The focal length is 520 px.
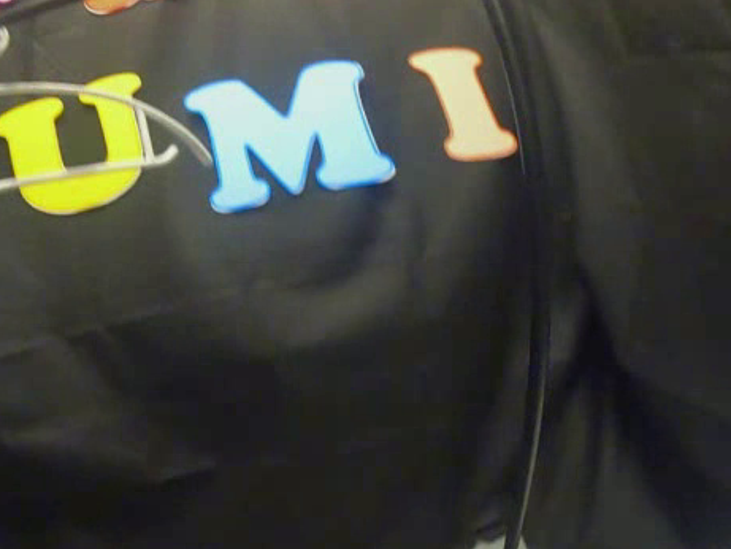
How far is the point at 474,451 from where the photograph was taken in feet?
3.521

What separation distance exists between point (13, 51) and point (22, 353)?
76.9cm

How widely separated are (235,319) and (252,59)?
0.590 m

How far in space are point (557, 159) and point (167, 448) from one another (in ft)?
3.447

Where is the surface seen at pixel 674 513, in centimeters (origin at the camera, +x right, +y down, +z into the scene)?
(69.4, 49.3, 82.5)

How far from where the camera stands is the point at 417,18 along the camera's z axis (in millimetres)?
989

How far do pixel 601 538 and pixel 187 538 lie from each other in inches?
39.00

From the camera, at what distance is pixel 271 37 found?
0.931 m

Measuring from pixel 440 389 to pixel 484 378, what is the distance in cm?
11.4

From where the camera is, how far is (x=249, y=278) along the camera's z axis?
0.910m

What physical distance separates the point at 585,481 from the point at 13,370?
1328mm

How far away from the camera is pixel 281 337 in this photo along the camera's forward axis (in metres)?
0.901

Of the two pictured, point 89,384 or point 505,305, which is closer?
point 89,384

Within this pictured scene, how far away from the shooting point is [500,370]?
1.071 meters

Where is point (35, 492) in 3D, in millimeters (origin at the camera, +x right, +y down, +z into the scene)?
(-648, 469, 763)

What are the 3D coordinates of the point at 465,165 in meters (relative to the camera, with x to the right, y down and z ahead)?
(0.207, -0.255, 1.009)

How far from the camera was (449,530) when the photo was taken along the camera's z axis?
108.4cm

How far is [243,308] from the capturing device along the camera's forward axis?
0.895m

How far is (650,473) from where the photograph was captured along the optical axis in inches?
35.69
